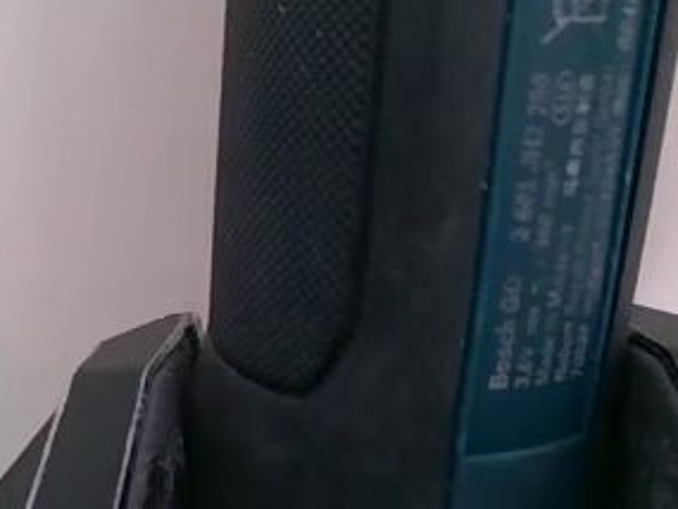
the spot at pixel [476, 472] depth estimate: 6.9cm.
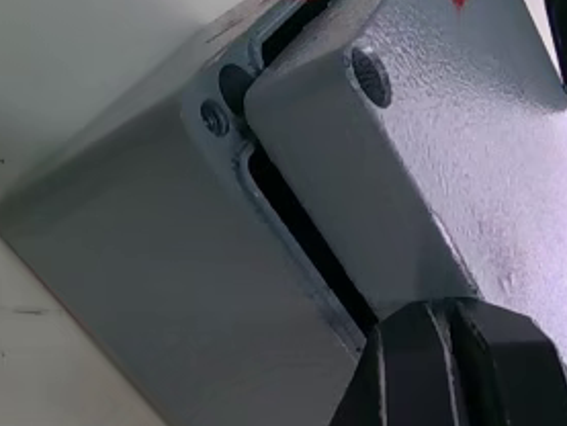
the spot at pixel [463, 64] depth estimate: 12.3cm.
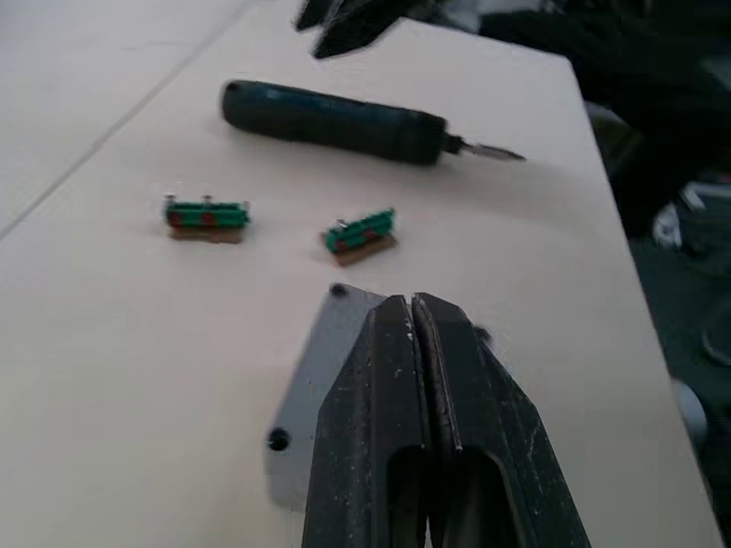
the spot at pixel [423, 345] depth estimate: 7.4cm.
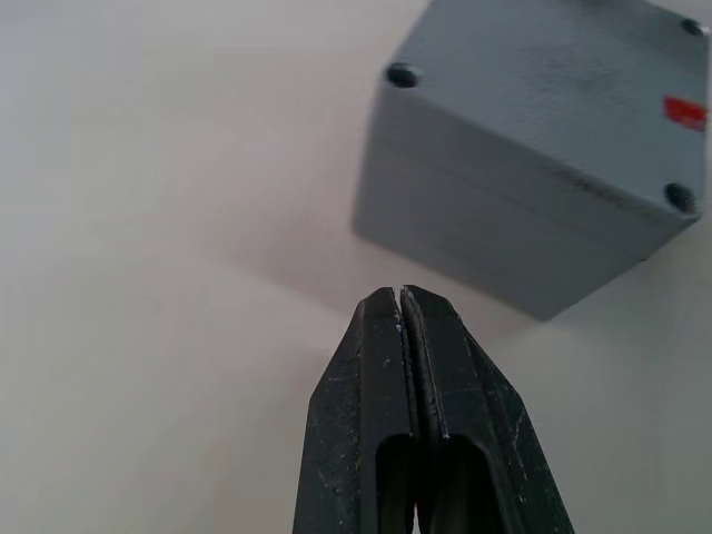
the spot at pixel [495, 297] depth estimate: 13.1cm.
